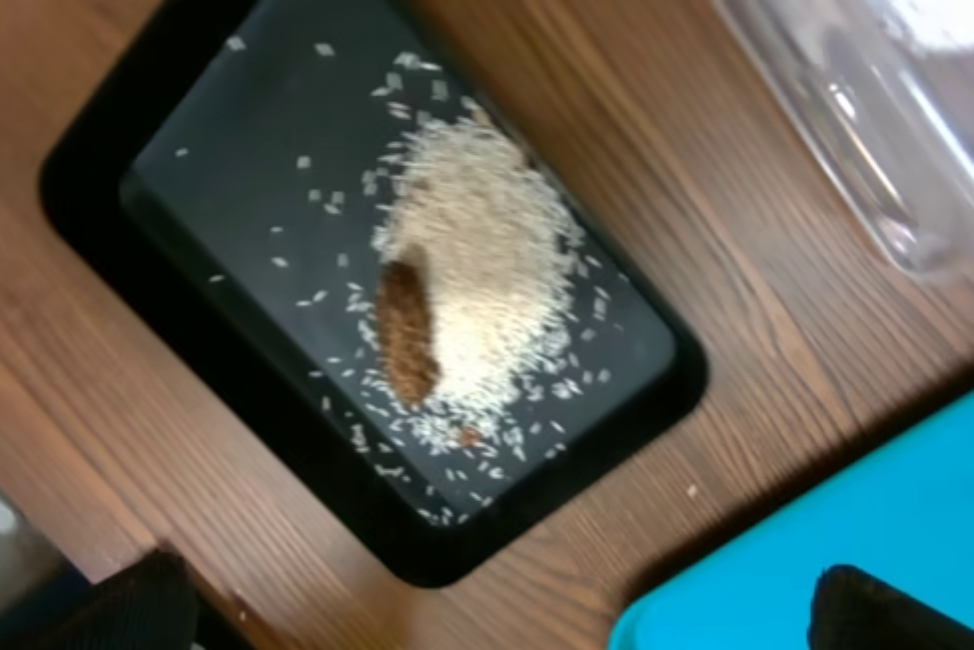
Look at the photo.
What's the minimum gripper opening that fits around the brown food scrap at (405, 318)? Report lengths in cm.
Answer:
Roughly 2.4 cm.
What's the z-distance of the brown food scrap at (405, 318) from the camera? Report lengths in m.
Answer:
Roughly 0.296 m.
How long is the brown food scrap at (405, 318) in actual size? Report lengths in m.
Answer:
Roughly 0.068 m.
